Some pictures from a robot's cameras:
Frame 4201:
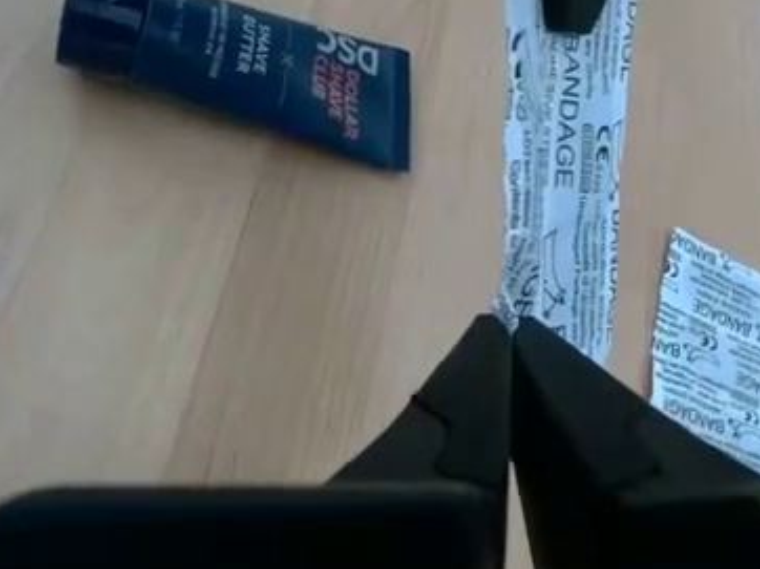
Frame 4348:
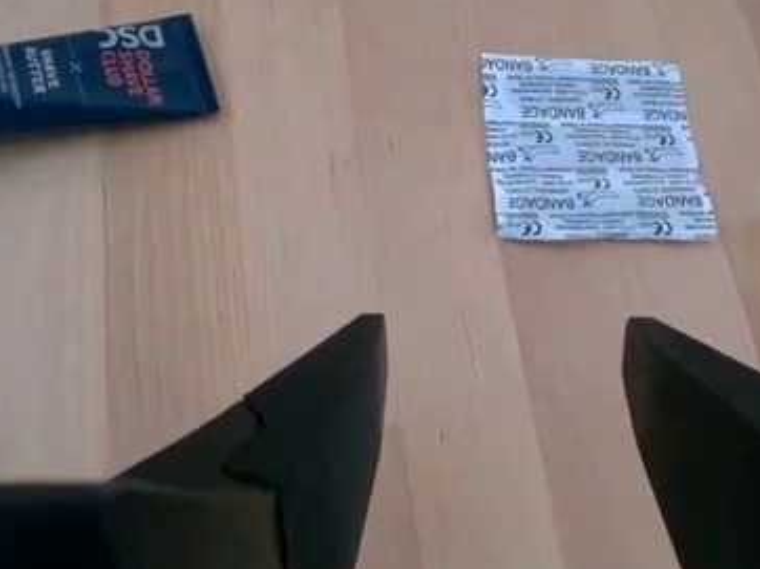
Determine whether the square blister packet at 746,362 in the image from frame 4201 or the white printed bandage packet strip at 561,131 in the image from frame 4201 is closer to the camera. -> The white printed bandage packet strip
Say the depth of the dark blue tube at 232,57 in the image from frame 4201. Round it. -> Roughly 7 inches
